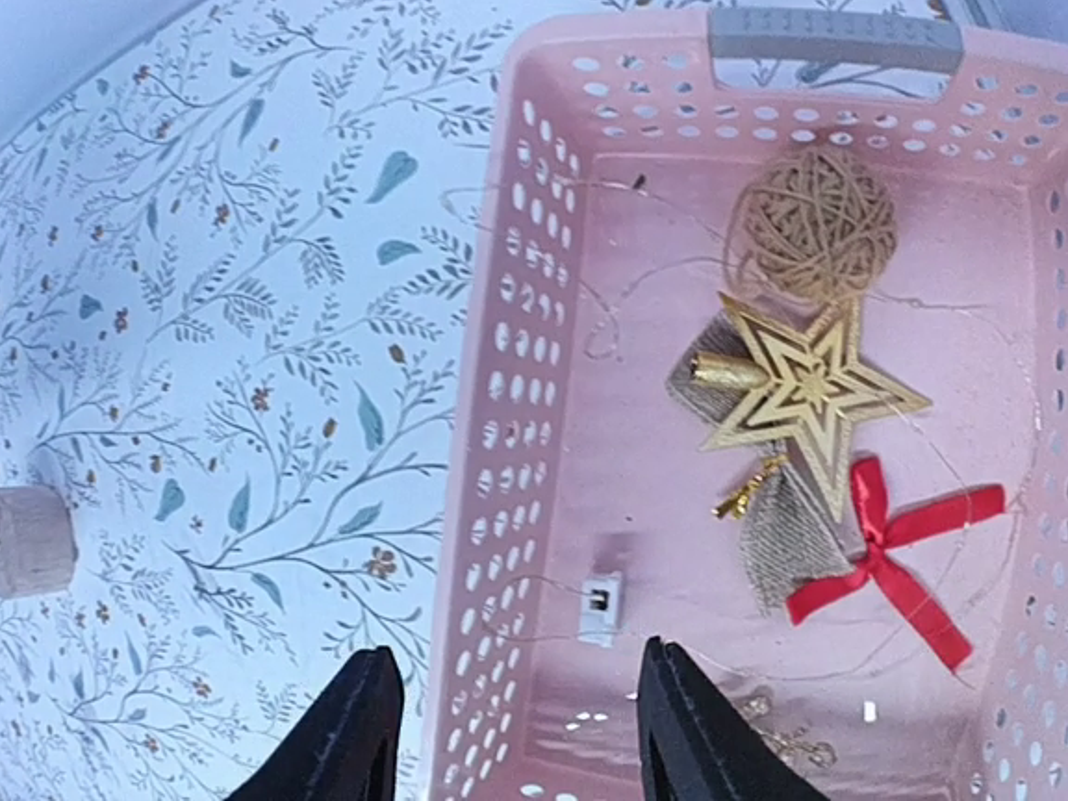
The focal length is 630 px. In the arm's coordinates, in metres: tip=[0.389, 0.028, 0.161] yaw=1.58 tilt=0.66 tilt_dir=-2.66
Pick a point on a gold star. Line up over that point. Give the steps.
Gold star: pixel (820, 392)
Spot straight below the gripper: (646, 535)
Gap right in the image ≈ 0.068 m
Gap up in the image ≈ 0.050 m
Image right, in the arm's axes = (cos(yaw), sin(yaw)) = (cos(1.58), sin(1.58)) = (-0.009, 1.000)
Image up, in the arm's axes = (-sin(yaw), cos(yaw)) = (-1.000, -0.009)
Move = gap right · image right + gap up · image up = 0.068 · (-0.009, 1.000) + 0.050 · (-1.000, -0.009) = (-0.051, 0.068) m
New position = tip + move = (0.389, 0.028) + (-0.051, 0.068) = (0.338, 0.096) m
Length of the move = √((-0.051)² + 0.068²) = 0.085 m
Lined up before the move (within 0.02 m)? 0.085 ≥ 0.02, so no
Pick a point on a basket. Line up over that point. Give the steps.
Basket: pixel (584, 490)
Spot straight below the gripper: (646, 535)
Gap right in the image ≈ -0.024 m
Gap up in the image ≈ 0.018 m
Image right, in the arm's axes = (cos(yaw), sin(yaw)) = (cos(1.58), sin(1.58)) = (-0.009, 1.000)
Image up, in the arm's axes = (-sin(yaw), cos(yaw)) = (-1.000, -0.009)
Move = gap right · image right + gap up · image up = -0.024 · (-0.009, 1.000) + 0.018 · (-1.000, -0.009) = (-0.018, -0.024) m
New position = tip + move = (0.389, 0.028) + (-0.018, -0.024) = (0.371, 0.004) m
Length of the move = √((-0.018)² + (-0.024)²) = 0.030 m
Lined up before the move (within 0.02 m)? 0.030 ≥ 0.02, so no
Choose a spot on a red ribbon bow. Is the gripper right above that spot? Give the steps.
Red ribbon bow: pixel (976, 505)
Spot straight below the gripper: (646, 535)
Gap right in the image ≈ 0.132 m
Gap up in the image ≈ 0.003 m
Image right, in the arm's axes = (cos(yaw), sin(yaw)) = (cos(1.58), sin(1.58)) = (-0.009, 1.000)
Image up, in the arm's axes = (-sin(yaw), cos(yaw)) = (-1.000, -0.009)
Move = gap right · image right + gap up · image up = 0.132 · (-0.009, 1.000) + 0.003 · (-1.000, -0.009) = (-0.004, 0.132) m
New position = tip + move = (0.389, 0.028) + (-0.004, 0.132) = (0.385, 0.160) m
Length of the move = √((-0.004)² + 0.132²) = 0.132 m
Lined up (within 0.02 m)? 0.132 ≥ 0.02, so no
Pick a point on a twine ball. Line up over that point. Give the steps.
Twine ball: pixel (820, 217)
Spot straight below the gripper: (646, 535)
Gap right in the image ≈ 0.069 m
Gap up in the image ≈ 0.103 m
Image right, in the arm's axes = (cos(yaw), sin(yaw)) = (cos(1.58), sin(1.58)) = (-0.009, 1.000)
Image up, in the arm's axes = (-sin(yaw), cos(yaw)) = (-1.000, -0.009)
Move = gap right · image right + gap up · image up = 0.069 · (-0.009, 1.000) + 0.103 · (-1.000, -0.009) = (-0.104, 0.068) m
New position = tip + move = (0.389, 0.028) + (-0.104, 0.068) = (0.285, 0.096) m
Length of the move = √((-0.104)² + 0.068²) = 0.124 m
Lined up before the move (within 0.02 m)? 0.124 ≥ 0.02, so no
